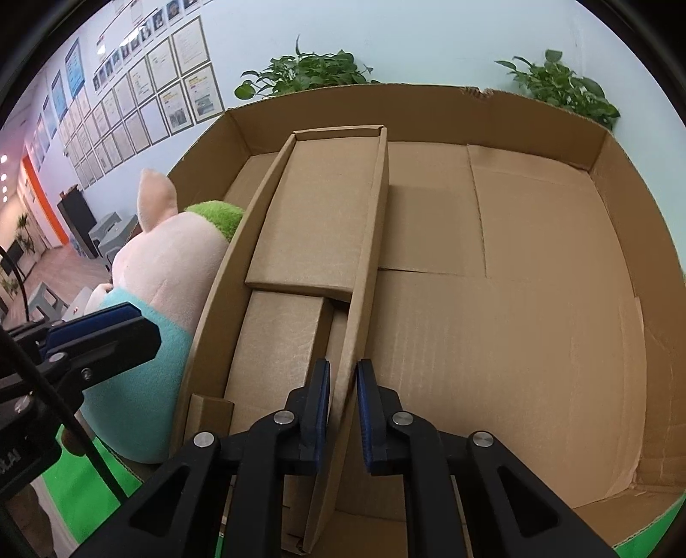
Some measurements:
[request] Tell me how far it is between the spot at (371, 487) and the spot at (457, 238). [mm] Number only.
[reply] 192
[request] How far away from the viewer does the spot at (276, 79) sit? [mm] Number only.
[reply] 697
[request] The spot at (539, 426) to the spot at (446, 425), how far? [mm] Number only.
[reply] 70
